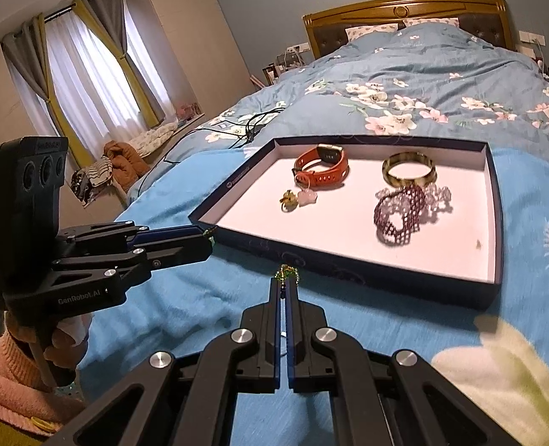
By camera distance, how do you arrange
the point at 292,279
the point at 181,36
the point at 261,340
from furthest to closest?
the point at 181,36
the point at 292,279
the point at 261,340

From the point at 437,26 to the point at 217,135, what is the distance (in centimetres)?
167.6

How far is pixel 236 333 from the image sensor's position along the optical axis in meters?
0.080

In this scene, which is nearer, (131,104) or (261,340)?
(261,340)

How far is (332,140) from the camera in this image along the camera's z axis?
1.063 ft

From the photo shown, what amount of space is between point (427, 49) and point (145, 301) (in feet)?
5.112

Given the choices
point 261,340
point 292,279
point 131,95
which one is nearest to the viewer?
point 261,340

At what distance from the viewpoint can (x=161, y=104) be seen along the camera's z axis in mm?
2370

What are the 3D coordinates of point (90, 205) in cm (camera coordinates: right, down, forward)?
(-146.0, -13.8, 168.2)

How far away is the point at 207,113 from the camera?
2.416 meters

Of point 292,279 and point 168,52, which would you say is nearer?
point 292,279

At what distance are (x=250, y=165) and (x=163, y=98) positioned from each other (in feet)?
8.730

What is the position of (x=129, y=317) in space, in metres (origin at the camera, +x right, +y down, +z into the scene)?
(-0.157, 0.103, 0.236)

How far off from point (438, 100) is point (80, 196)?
2.283 m

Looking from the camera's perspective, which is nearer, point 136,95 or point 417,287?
point 417,287

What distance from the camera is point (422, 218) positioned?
0.669 ft

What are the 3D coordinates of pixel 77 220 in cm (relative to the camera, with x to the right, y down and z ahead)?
(-154.4, -1.8, 160.1)

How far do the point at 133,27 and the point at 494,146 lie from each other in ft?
10.206

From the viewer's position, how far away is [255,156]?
0.355 m

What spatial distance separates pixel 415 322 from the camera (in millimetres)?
143

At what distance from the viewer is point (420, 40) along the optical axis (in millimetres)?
1081

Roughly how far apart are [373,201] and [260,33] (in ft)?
9.227

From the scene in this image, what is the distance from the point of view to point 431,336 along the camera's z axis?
0.430 ft
